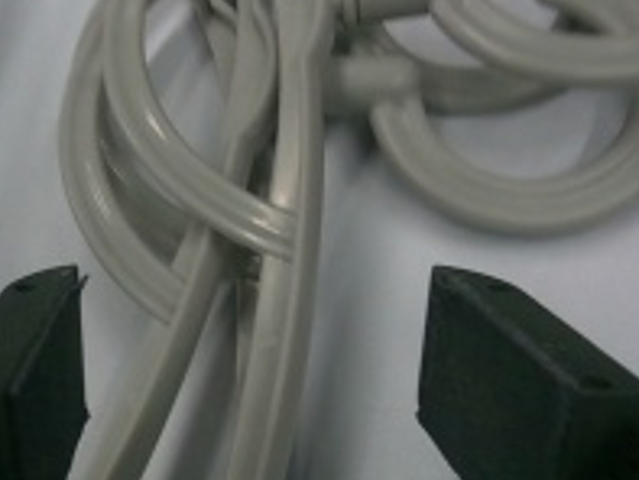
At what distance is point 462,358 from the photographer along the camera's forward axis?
0.097 meters

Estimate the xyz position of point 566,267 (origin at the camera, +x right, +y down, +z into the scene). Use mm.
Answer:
(50, 6, 157)

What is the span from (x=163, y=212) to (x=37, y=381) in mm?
93

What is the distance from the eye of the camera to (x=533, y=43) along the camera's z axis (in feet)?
0.530

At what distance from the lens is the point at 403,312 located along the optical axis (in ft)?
0.505

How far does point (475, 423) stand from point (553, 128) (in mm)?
101

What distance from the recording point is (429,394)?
109 millimetres

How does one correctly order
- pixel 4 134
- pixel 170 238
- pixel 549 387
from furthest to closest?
1. pixel 4 134
2. pixel 170 238
3. pixel 549 387

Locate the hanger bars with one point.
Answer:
(274, 368)

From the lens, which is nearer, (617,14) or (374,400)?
(374,400)

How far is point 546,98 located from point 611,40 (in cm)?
1.9

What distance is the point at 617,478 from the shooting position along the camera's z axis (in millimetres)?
77

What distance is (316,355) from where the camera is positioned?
150 millimetres

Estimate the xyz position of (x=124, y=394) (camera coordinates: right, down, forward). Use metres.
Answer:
(-0.040, 0.032, 0.140)

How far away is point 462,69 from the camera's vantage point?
0.591 ft

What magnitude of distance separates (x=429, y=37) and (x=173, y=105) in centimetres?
6.9

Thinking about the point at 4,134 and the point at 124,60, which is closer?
the point at 124,60

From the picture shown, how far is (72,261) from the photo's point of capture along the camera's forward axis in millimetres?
166
